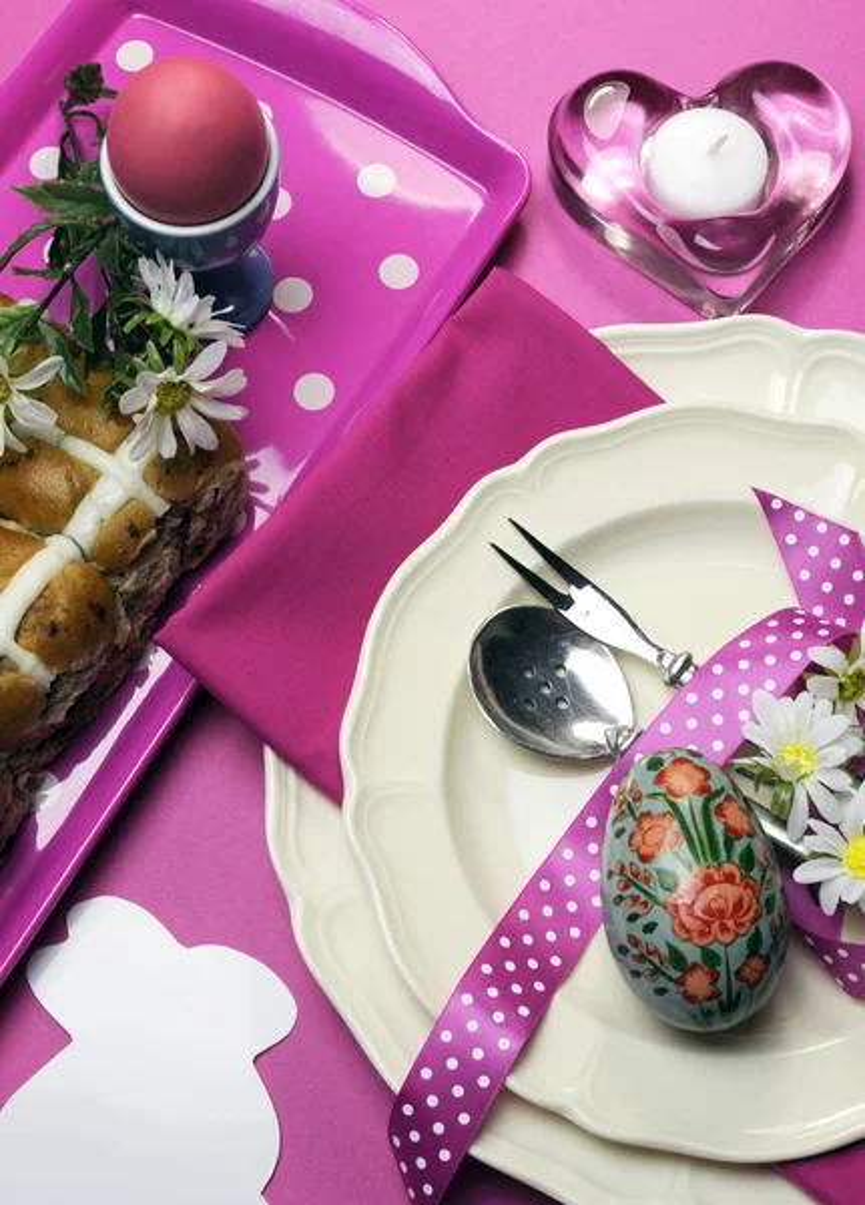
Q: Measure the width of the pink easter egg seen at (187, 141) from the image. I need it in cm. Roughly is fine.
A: About 5 cm.
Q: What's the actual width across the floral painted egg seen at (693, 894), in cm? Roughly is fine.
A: About 4 cm.
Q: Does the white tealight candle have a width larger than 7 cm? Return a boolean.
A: False
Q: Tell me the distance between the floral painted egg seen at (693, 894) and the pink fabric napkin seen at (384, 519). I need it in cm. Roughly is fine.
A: About 15 cm.
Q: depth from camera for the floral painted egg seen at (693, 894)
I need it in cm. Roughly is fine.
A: About 54 cm.
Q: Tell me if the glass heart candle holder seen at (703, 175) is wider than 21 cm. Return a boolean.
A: False
